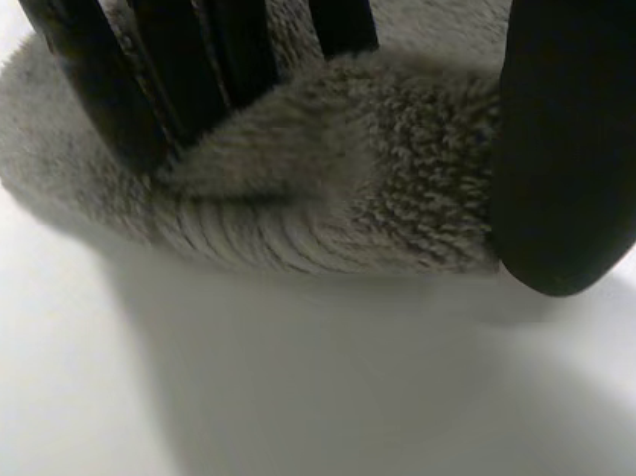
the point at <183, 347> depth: 23.2 centimetres
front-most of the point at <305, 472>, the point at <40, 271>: the point at <305, 472>
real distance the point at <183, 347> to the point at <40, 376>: 5.8 centimetres
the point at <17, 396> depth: 23.2 centimetres
